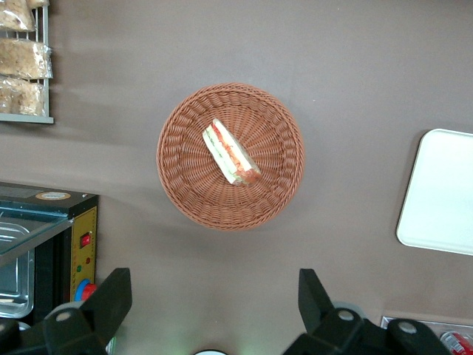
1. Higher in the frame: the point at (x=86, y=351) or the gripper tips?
the gripper tips
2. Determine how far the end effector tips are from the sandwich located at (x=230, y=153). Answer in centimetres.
37.3 centimeters
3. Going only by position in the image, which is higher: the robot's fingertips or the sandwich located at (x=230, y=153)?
the sandwich located at (x=230, y=153)
